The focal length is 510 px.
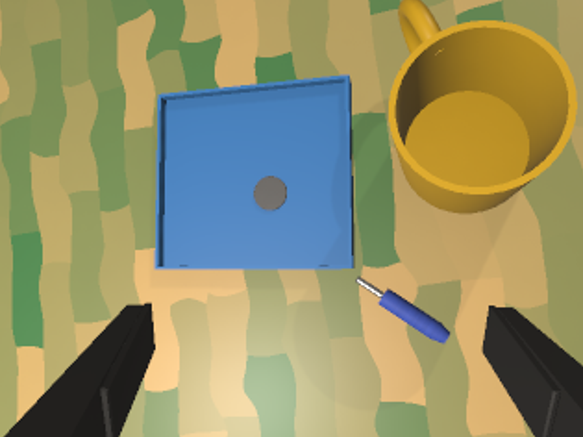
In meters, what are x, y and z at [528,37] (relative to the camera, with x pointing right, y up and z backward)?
(0.097, 0.074, -0.207)

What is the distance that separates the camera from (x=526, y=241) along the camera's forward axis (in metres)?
0.28

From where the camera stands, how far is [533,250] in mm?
280

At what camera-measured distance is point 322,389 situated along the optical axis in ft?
1.00

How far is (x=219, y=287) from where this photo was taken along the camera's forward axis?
1.070ft

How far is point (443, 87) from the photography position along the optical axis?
0.28 meters

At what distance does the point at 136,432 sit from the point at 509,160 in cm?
28.6

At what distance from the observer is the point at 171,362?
331 mm

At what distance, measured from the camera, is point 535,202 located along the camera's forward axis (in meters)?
0.28

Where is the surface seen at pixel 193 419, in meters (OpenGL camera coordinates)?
(-0.062, -0.127, -0.323)

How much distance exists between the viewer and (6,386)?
0.36m

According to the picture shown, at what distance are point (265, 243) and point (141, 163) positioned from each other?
106mm
